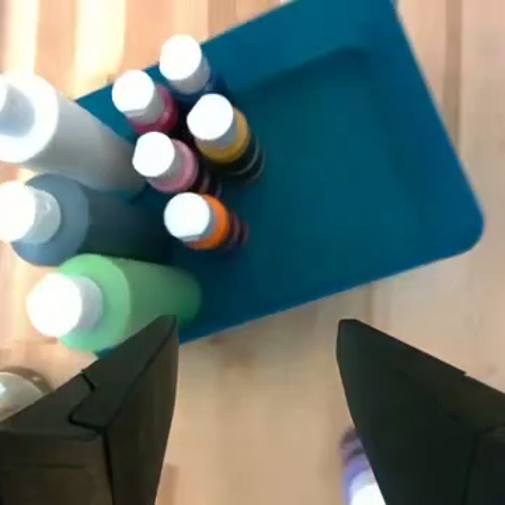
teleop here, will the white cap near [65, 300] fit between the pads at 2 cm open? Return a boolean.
false

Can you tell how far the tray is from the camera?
about 33.1 cm

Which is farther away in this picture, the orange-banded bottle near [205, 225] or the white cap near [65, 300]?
the orange-banded bottle

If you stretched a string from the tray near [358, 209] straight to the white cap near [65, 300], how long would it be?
about 22.2 cm

